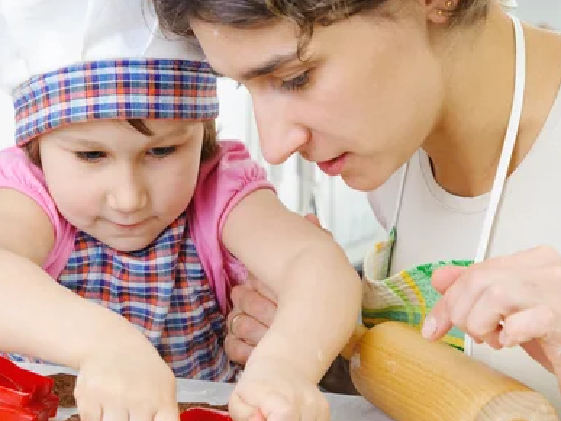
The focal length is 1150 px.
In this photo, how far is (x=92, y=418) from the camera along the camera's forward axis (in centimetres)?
88

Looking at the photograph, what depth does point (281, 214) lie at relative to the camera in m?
1.21

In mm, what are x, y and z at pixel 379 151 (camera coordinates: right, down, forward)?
(86, -51, 1004)

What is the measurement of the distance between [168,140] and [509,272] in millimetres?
450

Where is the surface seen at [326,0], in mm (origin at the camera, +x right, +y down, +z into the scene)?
(37, -165, 907)

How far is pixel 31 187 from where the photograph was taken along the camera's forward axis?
3.97 feet

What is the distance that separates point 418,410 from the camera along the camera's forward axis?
36.1 inches

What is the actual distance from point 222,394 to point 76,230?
280mm

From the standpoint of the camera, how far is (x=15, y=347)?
1.02 metres

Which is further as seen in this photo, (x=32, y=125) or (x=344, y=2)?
(x=32, y=125)

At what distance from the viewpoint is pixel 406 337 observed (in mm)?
996

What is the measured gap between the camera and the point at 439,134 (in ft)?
3.74

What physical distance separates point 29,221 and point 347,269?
1.13ft

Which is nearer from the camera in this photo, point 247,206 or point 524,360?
point 524,360

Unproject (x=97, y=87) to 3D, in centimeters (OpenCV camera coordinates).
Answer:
(-17, -12, 111)

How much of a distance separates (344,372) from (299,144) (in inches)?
16.1

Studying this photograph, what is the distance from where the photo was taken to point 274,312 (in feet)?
3.79

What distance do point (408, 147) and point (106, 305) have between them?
1.40 ft

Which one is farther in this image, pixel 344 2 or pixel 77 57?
pixel 77 57

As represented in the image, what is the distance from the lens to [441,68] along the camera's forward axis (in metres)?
1.05

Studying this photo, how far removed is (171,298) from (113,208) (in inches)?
6.9
